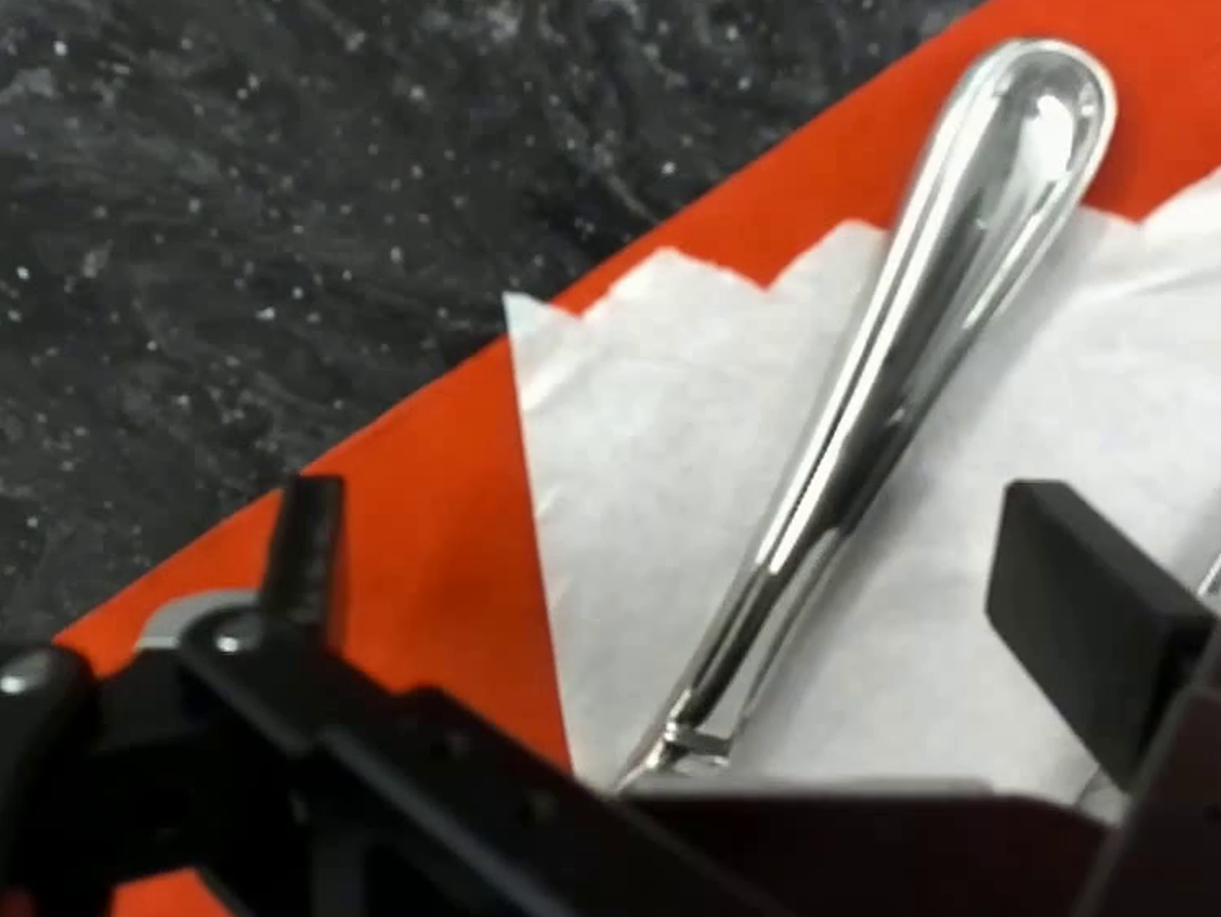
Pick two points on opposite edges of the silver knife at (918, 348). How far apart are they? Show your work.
Physical span ≈ 11.0 cm
Edge pixels: (717, 765), (1066, 45)
Span in the image = √((1066 − 717)² + (765 − 45)²) = 800 px
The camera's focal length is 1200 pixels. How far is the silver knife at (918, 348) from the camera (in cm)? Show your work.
Distance = focal length × physical span / span in the image = 1200 × 11.0 / 800 = 16.5 cm
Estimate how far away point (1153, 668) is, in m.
0.126
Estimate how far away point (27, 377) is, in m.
0.171
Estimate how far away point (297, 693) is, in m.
0.105
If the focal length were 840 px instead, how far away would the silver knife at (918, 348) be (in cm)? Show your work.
Distance = focal length × physical span / span in the image = 840 × 11.0 / 800 = 11.6 cm
